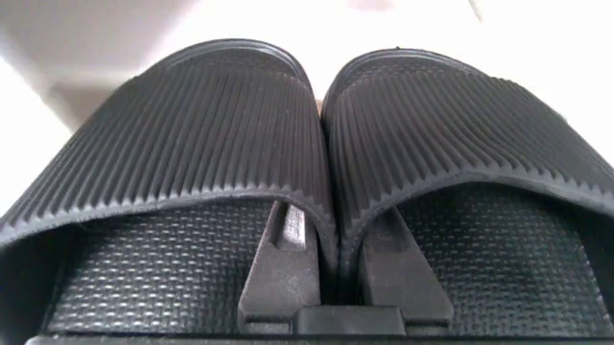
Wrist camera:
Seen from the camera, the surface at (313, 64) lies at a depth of 243 mm.
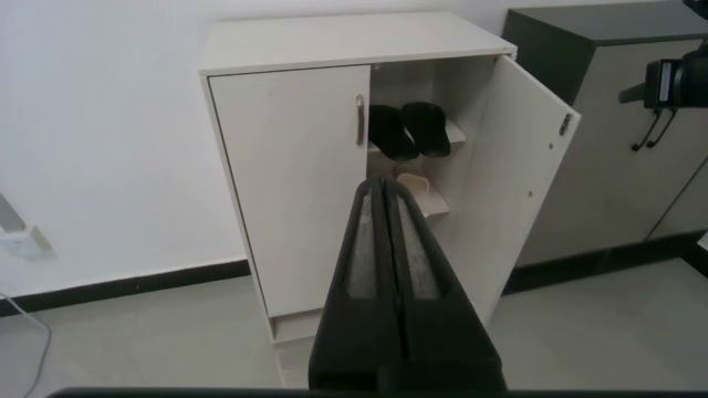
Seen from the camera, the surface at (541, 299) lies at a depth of 1279 mm.
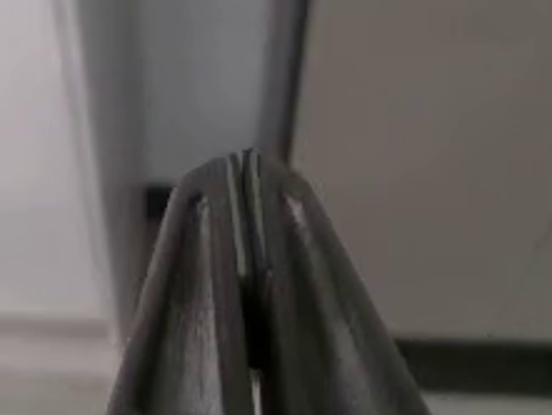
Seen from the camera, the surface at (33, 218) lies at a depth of 998 mm.
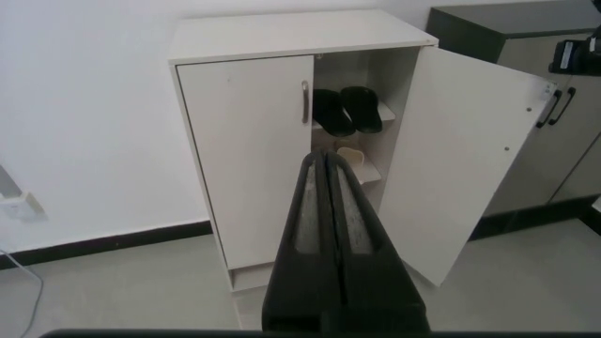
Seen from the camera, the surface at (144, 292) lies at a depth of 1144 mm.
